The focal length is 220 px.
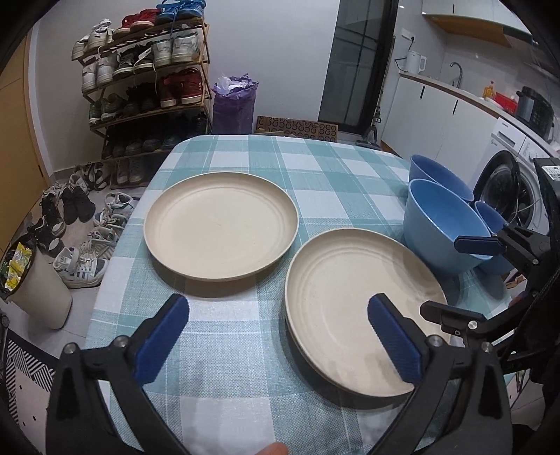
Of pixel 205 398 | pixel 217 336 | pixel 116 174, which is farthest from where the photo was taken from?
pixel 116 174

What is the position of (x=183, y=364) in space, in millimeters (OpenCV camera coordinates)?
(-85, 118, 152)

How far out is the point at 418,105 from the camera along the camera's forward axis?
4.253ft

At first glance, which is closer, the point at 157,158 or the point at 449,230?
the point at 449,230

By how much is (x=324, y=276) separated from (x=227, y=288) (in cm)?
10.6

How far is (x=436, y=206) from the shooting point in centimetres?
29.6

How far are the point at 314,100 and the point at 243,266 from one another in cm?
119.9

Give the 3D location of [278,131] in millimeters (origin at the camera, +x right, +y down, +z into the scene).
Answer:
(-3, -577, 1128)

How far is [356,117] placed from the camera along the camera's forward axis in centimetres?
179.3

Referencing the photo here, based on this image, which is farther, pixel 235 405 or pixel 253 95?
pixel 253 95

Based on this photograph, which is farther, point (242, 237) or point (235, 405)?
point (242, 237)

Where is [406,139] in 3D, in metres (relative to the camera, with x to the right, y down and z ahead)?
(1.146, -0.834, 1.541)

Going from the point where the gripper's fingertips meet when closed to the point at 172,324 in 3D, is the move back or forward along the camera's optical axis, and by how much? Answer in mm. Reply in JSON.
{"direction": "back", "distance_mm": 44}

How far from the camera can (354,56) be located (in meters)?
1.336

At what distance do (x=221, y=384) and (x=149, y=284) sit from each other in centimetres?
13.1

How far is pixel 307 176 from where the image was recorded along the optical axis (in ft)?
1.317

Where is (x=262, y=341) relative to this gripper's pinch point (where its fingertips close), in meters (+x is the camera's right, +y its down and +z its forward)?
(-0.014, 0.066, 0.050)

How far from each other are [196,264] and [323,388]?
184 millimetres

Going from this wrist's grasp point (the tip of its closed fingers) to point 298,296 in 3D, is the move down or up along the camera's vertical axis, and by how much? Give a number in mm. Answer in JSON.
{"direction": "down", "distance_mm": 28}

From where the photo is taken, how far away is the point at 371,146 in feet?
6.099

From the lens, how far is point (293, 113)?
1.132 metres

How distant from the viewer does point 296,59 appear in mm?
891

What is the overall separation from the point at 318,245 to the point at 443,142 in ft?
5.305

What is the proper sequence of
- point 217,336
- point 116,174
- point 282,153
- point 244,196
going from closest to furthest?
point 217,336 < point 244,196 < point 282,153 < point 116,174

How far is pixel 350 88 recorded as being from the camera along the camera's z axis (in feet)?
5.171

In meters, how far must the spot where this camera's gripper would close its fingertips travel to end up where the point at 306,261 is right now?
0.102

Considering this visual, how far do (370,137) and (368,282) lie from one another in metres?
2.080
